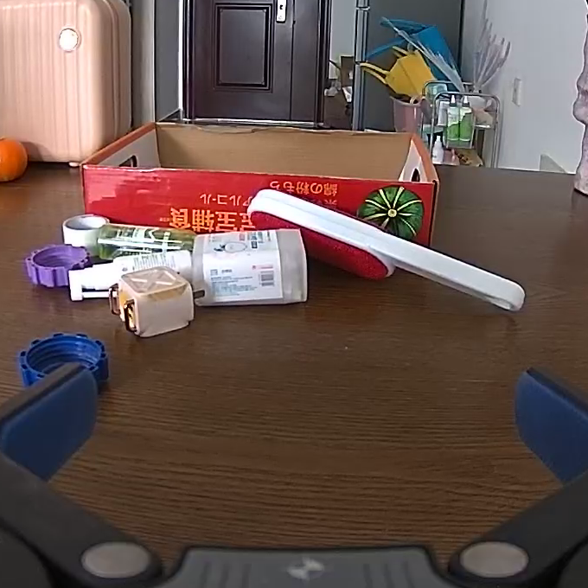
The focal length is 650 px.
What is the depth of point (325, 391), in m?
0.38
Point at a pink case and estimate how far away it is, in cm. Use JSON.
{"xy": [54, 41], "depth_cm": 77.8}
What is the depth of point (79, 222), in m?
0.57
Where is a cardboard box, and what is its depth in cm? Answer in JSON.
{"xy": [169, 175], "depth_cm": 57.0}
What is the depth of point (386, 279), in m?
0.54
